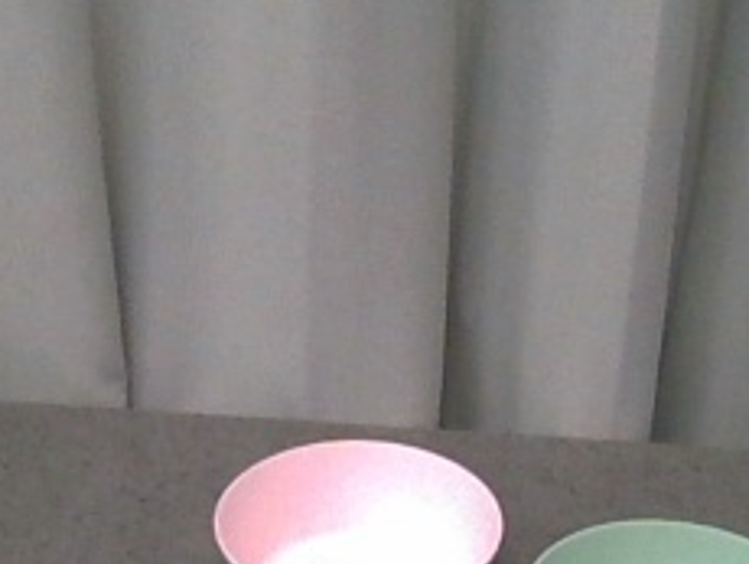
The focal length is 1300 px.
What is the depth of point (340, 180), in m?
0.62
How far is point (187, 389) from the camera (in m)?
0.71
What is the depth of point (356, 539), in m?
0.59
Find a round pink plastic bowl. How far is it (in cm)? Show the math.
Pixel: (356, 542)
Endpoints: (226, 557), (490, 557)
Span in pixels = 490 - 226 = 264 px
Actual span: about 11.1 cm
Distance from the camera = focal length * actual span / span in pixels = 1300 * 11.1 / 264 = 54.7 cm
